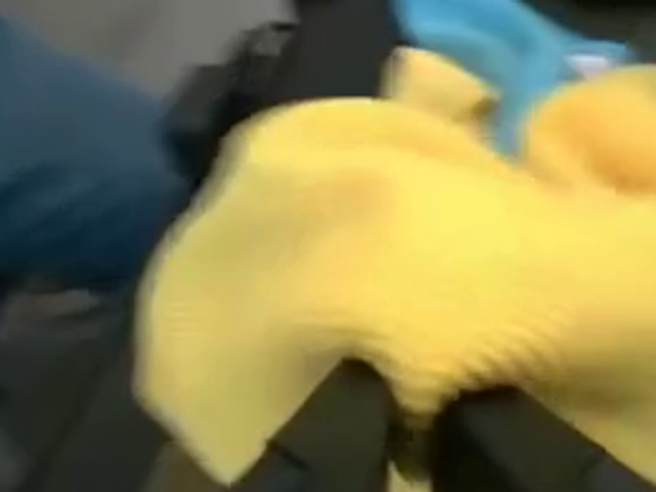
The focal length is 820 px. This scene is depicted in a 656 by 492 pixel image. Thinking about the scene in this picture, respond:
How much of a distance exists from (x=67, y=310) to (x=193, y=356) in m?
1.22

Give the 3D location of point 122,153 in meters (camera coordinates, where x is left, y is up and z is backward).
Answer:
(0.214, 0.097, -0.856)

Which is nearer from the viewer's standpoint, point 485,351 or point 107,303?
point 485,351

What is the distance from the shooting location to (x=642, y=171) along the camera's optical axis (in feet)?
0.44

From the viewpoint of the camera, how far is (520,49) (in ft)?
1.46

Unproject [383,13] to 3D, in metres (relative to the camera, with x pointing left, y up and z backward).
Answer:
(-0.034, 0.141, -0.496)

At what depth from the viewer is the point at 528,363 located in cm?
9.1

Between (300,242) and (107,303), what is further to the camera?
(107,303)

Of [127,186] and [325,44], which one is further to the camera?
[127,186]

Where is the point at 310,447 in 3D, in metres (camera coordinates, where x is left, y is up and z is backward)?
(0.002, -0.018, -0.074)

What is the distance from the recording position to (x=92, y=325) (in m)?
1.25

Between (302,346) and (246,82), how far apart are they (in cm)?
37.5

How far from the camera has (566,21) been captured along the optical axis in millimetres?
477

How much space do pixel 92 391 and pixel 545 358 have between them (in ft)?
1.09

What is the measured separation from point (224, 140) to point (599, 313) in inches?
13.33

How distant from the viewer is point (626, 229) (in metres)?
0.10

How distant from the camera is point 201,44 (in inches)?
67.42

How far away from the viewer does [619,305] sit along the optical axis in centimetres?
9.5

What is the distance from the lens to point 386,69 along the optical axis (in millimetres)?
472

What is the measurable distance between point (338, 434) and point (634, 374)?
0.04 metres

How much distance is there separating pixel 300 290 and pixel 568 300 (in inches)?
1.29

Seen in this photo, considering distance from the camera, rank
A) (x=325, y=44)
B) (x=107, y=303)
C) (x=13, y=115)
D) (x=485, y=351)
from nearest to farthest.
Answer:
(x=485, y=351)
(x=325, y=44)
(x=13, y=115)
(x=107, y=303)

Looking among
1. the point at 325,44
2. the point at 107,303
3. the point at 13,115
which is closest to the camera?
the point at 325,44
